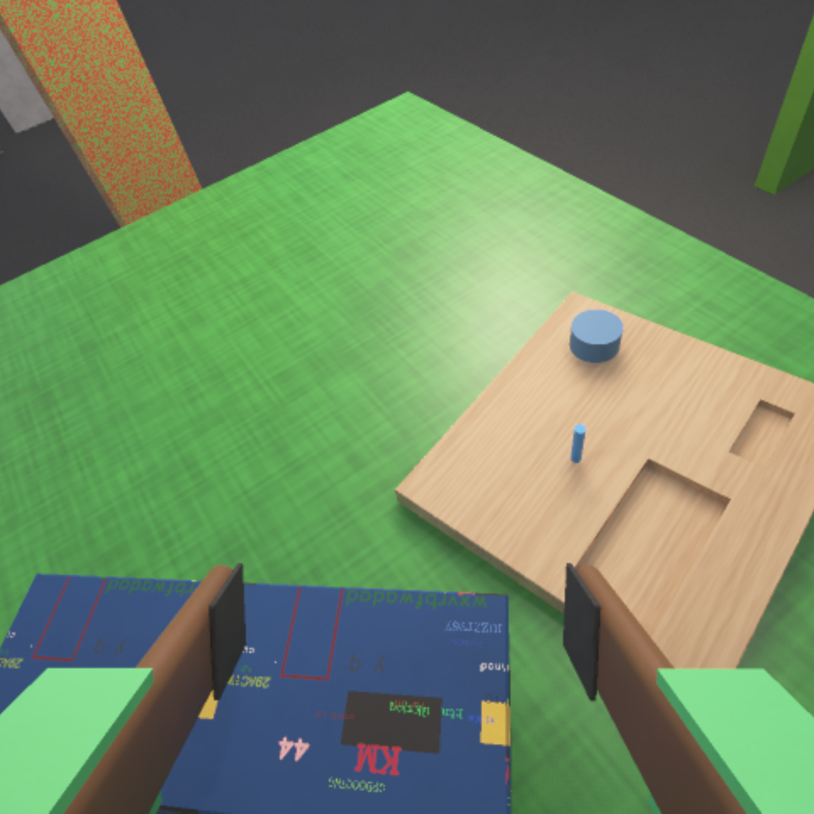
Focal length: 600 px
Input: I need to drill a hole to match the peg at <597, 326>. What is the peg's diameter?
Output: Approx. 2.8 centimeters.
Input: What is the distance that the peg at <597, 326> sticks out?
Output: Approx. 1.5 centimeters.
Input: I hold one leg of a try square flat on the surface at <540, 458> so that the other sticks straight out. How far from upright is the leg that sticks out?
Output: Approx. 0 deg.
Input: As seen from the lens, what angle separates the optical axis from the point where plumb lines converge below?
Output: Approx. 39 deg.
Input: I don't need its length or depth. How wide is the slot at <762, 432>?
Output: Approx. 1.6 centimeters.
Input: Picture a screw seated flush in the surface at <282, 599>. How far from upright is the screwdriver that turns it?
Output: Approx. 0 deg.
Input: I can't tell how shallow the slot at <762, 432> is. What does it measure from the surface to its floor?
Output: Approx. 0.5 centimeters.
